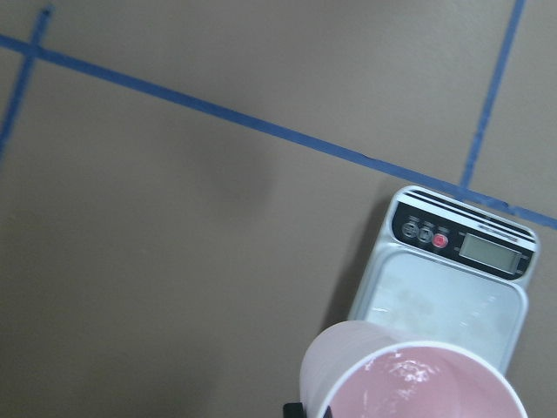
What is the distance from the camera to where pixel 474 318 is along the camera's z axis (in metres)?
0.355

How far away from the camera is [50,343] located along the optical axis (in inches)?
13.80

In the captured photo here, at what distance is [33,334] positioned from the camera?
34.9 centimetres

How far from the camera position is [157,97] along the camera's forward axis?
35.1cm

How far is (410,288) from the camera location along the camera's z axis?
0.347 m

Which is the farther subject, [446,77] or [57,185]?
[446,77]

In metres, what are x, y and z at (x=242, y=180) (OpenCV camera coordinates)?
(-0.033, -0.027, 0.362)

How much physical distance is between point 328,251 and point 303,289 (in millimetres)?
42

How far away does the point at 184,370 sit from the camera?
0.363 m

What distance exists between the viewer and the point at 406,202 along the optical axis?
35.7 centimetres

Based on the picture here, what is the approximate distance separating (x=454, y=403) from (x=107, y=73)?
349 mm

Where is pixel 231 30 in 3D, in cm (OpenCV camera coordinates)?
(-4.1, -15.8, 35.4)

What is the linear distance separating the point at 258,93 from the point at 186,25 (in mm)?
84

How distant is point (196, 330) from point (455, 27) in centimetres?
36.3

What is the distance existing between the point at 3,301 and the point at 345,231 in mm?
304

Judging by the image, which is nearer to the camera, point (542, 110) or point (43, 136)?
point (43, 136)

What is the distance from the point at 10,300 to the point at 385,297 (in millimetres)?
320

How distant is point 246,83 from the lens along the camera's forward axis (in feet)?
1.174

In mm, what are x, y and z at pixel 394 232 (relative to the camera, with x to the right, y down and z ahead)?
(102, 18, 357)

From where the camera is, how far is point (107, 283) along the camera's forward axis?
13.94 inches

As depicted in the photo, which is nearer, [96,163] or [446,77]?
[96,163]
